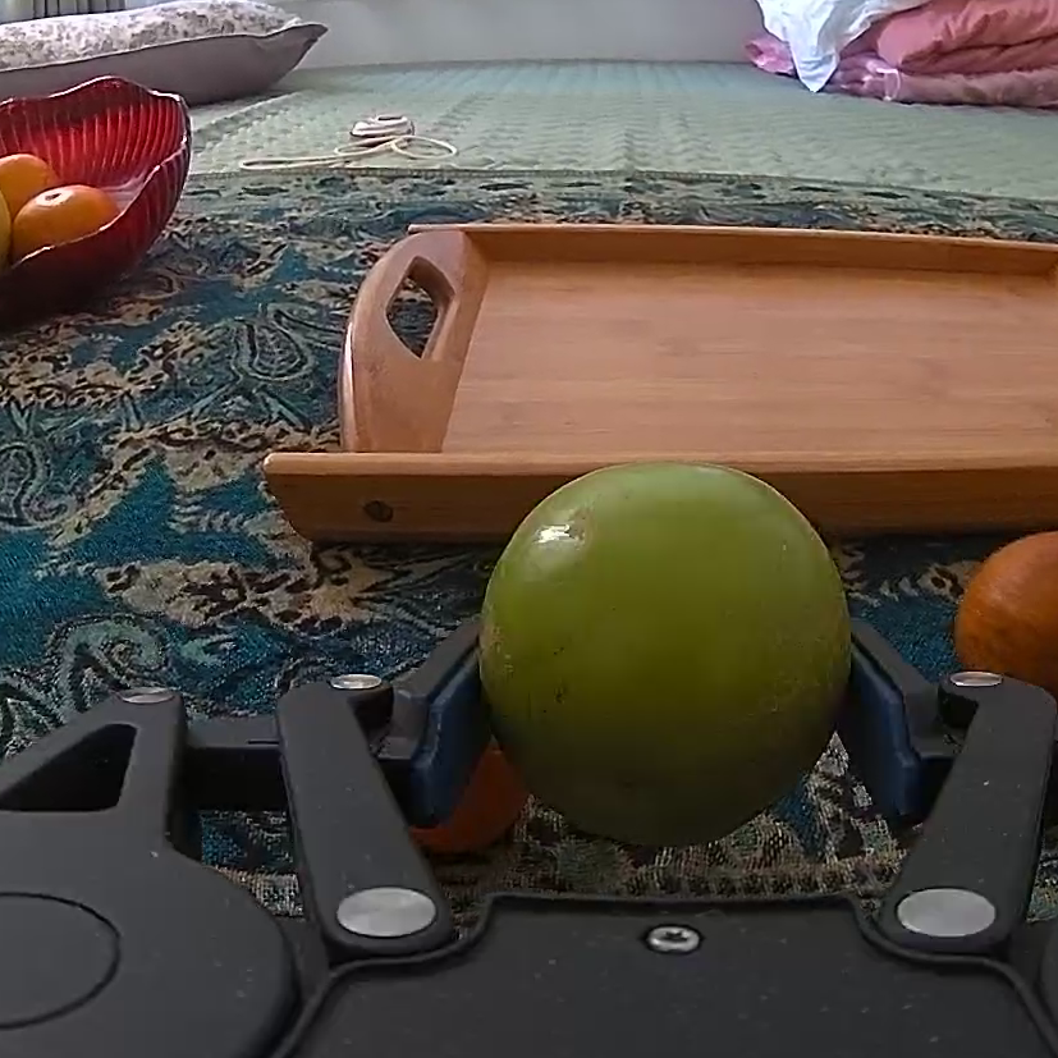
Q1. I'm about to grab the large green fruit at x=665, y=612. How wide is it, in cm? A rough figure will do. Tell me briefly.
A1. The width of the large green fruit at x=665, y=612 is 5 centimeters.

